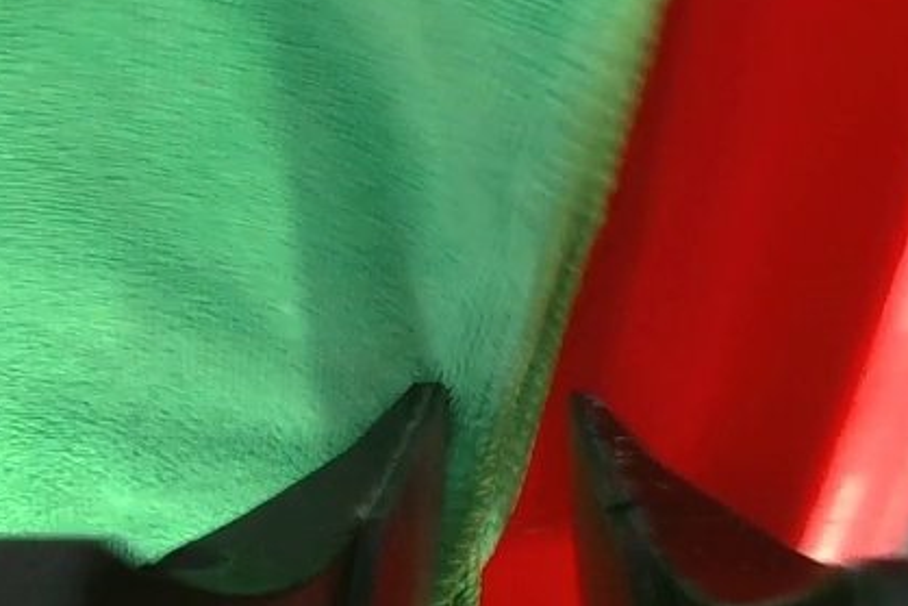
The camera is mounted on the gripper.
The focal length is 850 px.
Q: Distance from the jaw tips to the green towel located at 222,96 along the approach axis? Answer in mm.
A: The green towel located at 222,96 is 24 millimeters ahead.
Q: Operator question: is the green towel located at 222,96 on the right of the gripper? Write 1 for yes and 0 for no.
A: 0
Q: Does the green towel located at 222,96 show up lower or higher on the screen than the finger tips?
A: In the picture, the green towel located at 222,96 appears higher than the finger tips.
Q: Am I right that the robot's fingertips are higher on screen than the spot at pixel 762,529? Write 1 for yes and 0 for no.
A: 1.
